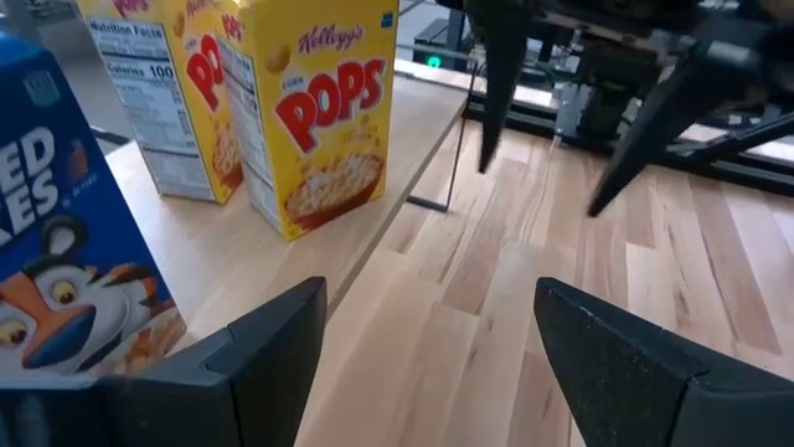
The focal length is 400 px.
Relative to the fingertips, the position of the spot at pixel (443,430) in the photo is lower.
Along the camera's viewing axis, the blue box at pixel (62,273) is 11.4 centimetres out.
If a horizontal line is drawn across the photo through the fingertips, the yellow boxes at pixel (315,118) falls above it.
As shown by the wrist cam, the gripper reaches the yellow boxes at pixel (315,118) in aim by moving up.
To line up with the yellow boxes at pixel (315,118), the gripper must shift left.
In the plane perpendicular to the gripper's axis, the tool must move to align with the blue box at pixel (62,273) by 10.7 centimetres to the left and 0.4 centimetres up.
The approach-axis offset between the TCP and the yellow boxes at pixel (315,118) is 9.7 centimetres.
